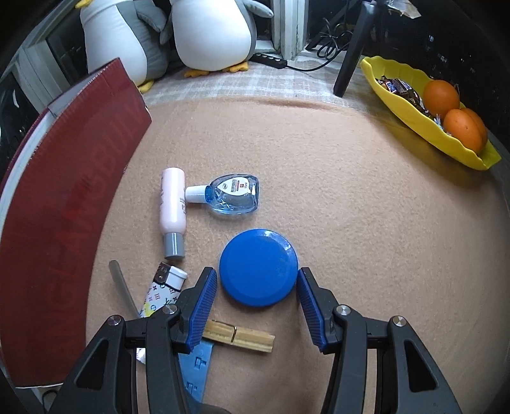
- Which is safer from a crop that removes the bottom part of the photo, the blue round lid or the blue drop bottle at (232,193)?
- The blue drop bottle
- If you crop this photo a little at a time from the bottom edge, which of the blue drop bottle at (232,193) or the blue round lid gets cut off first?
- The blue round lid
